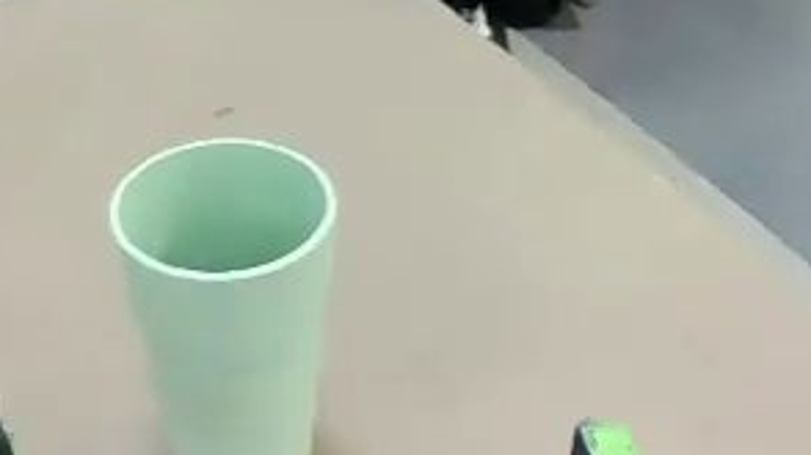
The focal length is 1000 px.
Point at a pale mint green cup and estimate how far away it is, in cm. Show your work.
Position in the image: (227, 315)
Opposite edges: (134, 314), (323, 332)
Apparent size = √((323 - 134)² + (332 - 314)²) = 190 px
True size ≈ 7.5 cm
Depth = focal length · true size / apparent size = 1000 · 7.5 / 190 = 39.5 cm
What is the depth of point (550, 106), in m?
0.728
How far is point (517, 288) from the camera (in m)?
0.570
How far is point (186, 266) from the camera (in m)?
0.430
